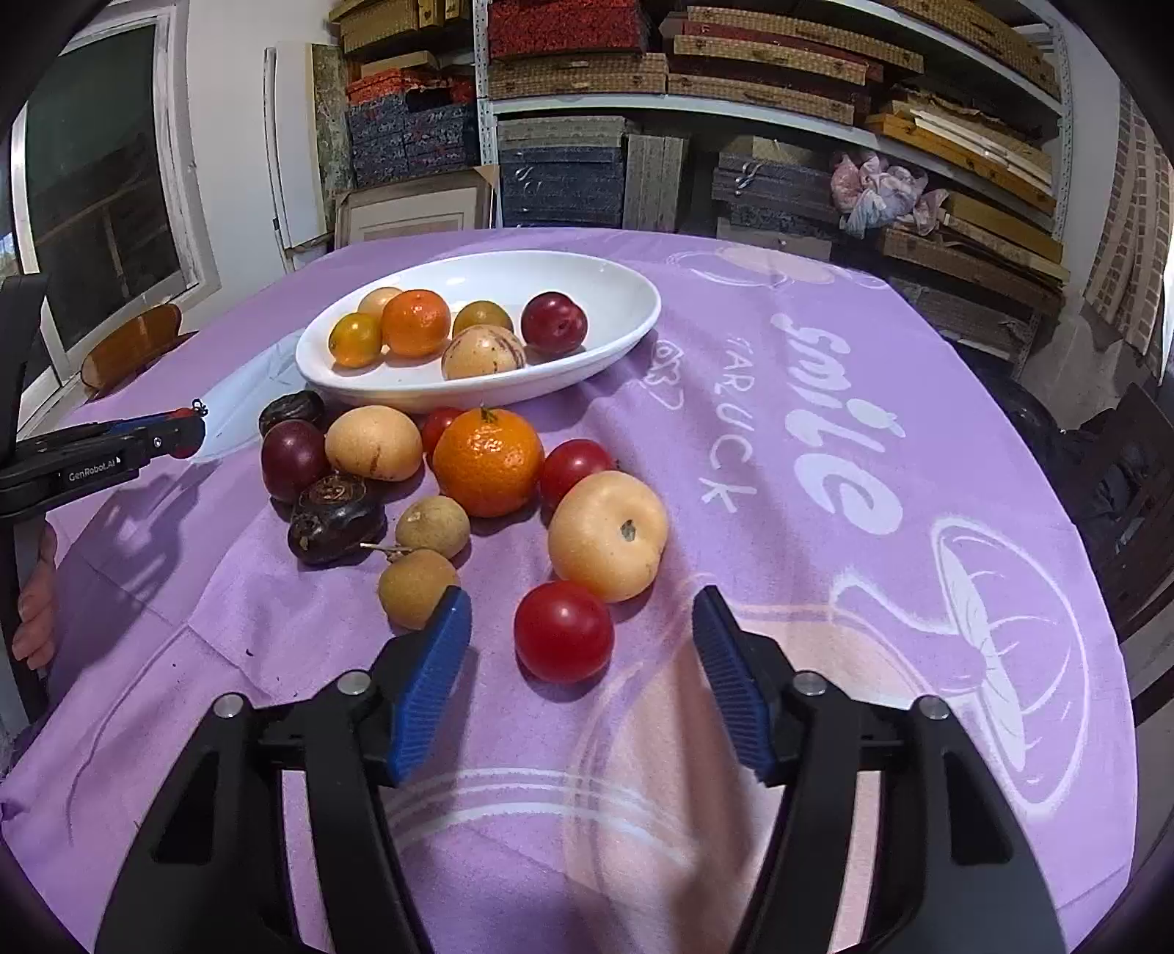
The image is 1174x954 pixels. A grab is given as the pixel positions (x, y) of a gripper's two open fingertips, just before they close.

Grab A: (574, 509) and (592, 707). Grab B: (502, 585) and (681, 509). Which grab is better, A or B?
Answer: B

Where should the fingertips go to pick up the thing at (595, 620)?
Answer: [[516, 561], [668, 623]]

